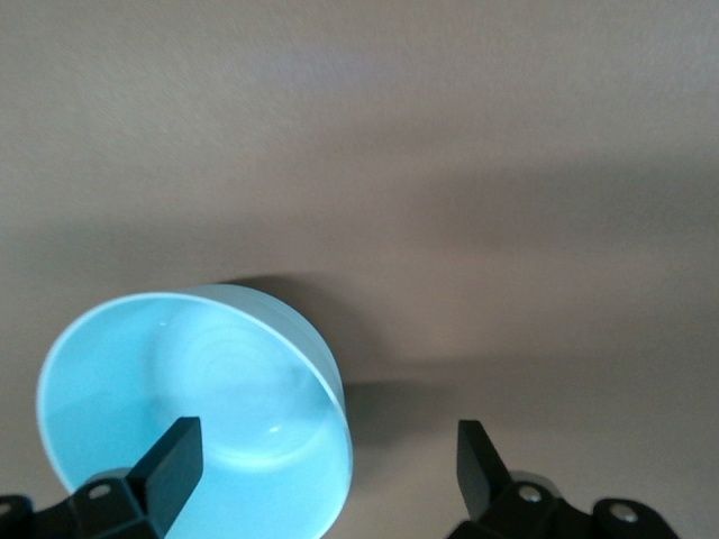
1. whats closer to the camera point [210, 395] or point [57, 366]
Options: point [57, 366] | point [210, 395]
point [57, 366]
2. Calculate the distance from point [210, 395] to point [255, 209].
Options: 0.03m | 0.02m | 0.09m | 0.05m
0.09m
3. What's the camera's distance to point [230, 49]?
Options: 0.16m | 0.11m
0.16m
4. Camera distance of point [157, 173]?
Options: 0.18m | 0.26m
0.18m
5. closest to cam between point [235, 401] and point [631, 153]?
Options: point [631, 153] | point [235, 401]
point [631, 153]
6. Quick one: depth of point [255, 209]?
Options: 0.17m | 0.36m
0.17m
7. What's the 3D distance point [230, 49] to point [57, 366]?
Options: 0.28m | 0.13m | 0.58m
0.13m
